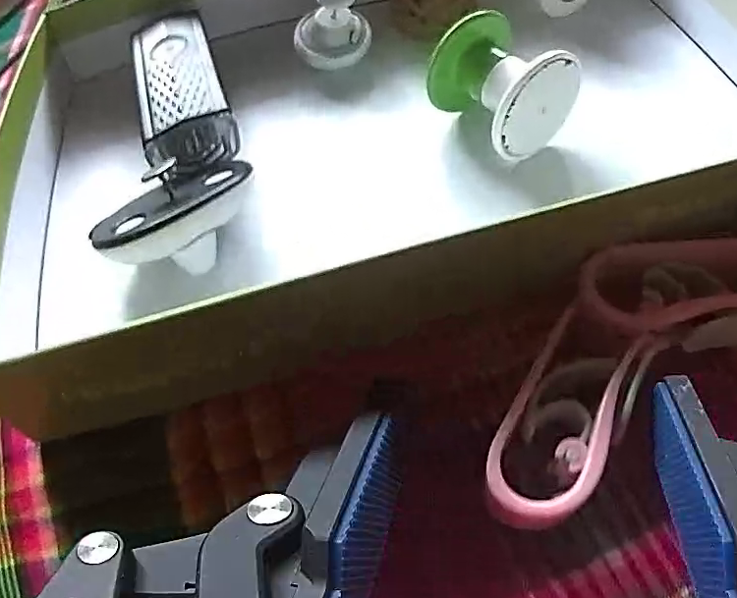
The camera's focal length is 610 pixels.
* **depth order the white knob at (334,27) vs the shallow box at (373,278) - farther:** white knob
* **3D distance between the white knob at (334,27) and the shallow box at (373,278) (centimetres):** 10.4
* **the grater at (182,91) distance to camera (centimetres):** 16.2
* **camera depth of the green-and-white spool at (506,81) (centimetres):** 14.4
